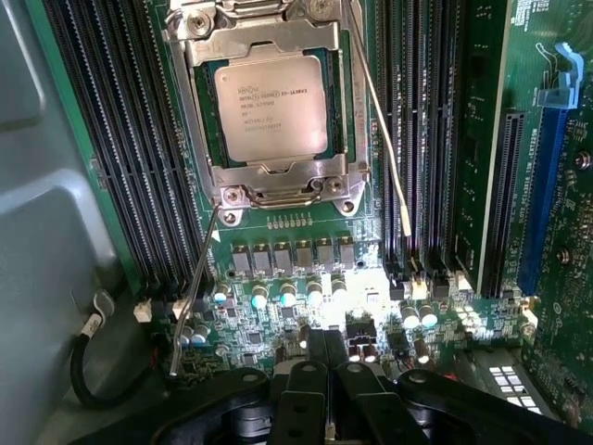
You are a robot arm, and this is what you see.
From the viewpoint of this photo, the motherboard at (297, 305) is 0.199m away.
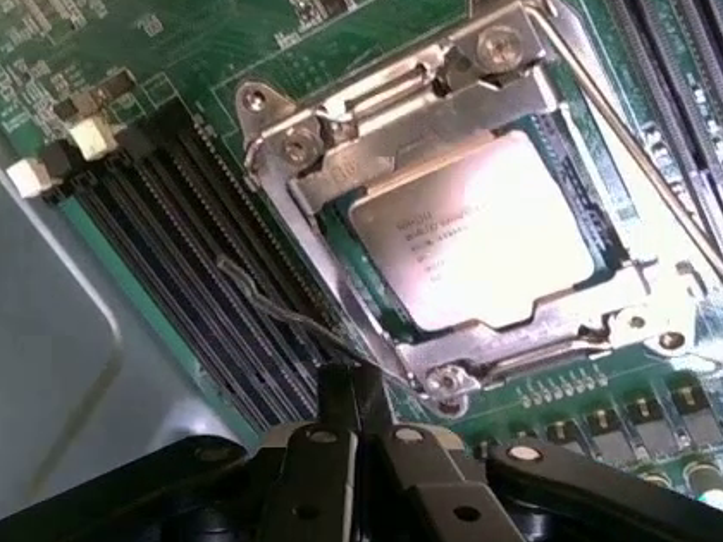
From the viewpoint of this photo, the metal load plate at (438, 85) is 0.138m away.
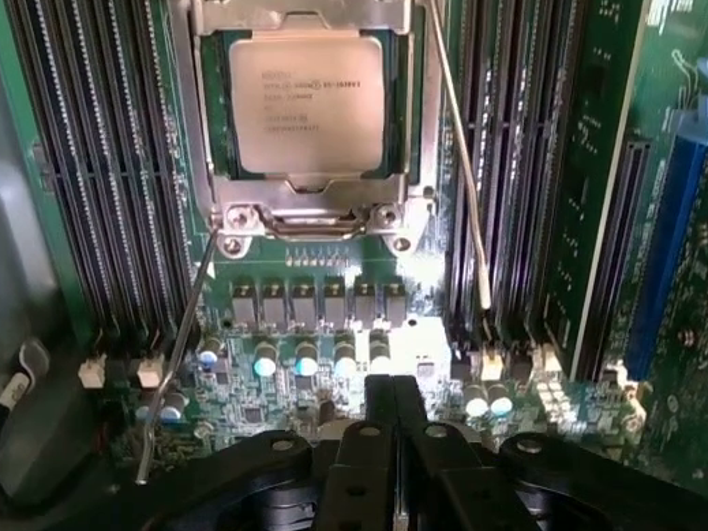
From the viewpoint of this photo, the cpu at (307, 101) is 0.153m away.
